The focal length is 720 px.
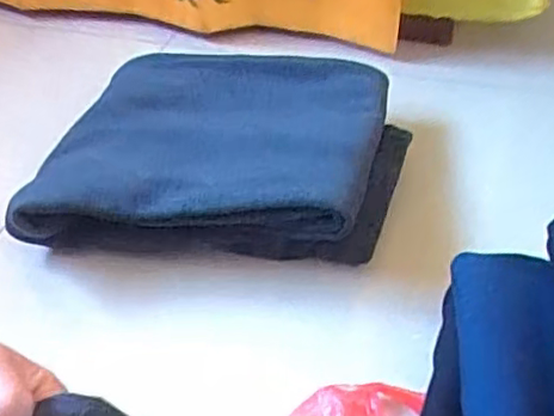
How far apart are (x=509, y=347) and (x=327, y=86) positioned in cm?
42.4

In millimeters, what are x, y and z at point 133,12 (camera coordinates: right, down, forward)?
(-211, -287, 1055)

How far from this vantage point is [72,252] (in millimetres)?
699

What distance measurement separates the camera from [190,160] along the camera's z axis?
71.8 centimetres

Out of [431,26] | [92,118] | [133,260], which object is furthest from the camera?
[431,26]

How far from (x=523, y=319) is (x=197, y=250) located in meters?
0.310

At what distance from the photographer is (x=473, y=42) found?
989mm

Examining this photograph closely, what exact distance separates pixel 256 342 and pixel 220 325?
0.129ft

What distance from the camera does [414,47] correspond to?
38.80 inches

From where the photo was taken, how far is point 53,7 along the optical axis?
1.120 m

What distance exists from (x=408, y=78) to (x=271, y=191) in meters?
0.452

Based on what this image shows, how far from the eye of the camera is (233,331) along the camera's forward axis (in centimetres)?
69.2

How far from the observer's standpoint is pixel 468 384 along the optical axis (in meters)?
0.481

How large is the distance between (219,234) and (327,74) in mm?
270

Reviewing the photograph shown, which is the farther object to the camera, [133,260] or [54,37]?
[54,37]

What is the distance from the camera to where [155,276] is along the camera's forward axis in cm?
70.5

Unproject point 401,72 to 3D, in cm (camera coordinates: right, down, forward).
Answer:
(17.2, -18.7, 100.1)

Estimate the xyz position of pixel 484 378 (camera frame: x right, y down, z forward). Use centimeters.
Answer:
(13.7, 11.3, 48.1)

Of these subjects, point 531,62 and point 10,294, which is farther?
point 531,62

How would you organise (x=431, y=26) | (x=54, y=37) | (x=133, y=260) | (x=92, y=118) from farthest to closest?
(x=54, y=37)
(x=431, y=26)
(x=92, y=118)
(x=133, y=260)

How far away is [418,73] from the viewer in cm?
101.4

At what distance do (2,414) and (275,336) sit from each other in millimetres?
387

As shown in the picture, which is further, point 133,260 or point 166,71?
point 166,71
